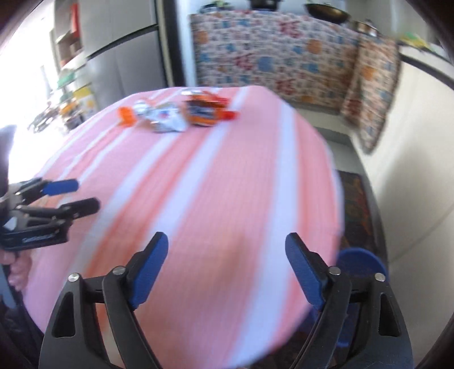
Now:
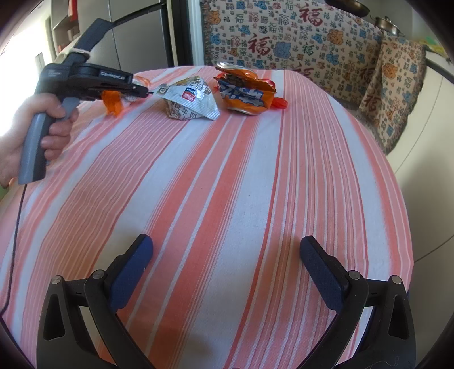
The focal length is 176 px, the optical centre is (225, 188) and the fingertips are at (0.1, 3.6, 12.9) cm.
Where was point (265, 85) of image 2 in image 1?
[217, 104]
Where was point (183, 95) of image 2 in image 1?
[162, 116]
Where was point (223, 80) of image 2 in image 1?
[189, 103]
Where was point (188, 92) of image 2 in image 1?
[165, 113]
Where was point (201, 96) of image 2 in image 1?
[174, 115]
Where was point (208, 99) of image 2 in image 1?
[179, 117]
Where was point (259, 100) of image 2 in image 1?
[214, 115]
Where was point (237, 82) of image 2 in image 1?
[197, 104]
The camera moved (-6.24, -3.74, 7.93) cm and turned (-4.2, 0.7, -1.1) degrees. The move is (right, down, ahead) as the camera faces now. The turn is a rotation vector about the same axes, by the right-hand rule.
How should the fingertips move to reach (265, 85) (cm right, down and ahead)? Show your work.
Match in image 1: (217, 104)
Lens distortion: too large to triangulate
Estimated depth ≈ 18.2 cm
Right of the camera ≈ 4.9 cm
Down from the camera ≈ -12.3 cm
From the fingertips = (right, down, depth) - fingertips = (4.9, -12.3, 18.2) - (0.1, 3.6, 12.9) = (4.8, -15.9, 5.3) cm
Between the fingers? no
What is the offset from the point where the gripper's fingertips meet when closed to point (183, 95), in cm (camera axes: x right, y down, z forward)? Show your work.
Match in image 1: (162, 116)
Lens distortion: too large to triangulate
Estimated depth ≈ 17.9 cm
Right of the camera ≈ -4.8 cm
Down from the camera ≈ -10.6 cm
From the fingertips = (right, down, depth) - fingertips = (-4.8, -10.6, 17.9) - (0.1, 3.6, 12.9) = (-4.9, -14.2, 5.0) cm
Between the fingers? no
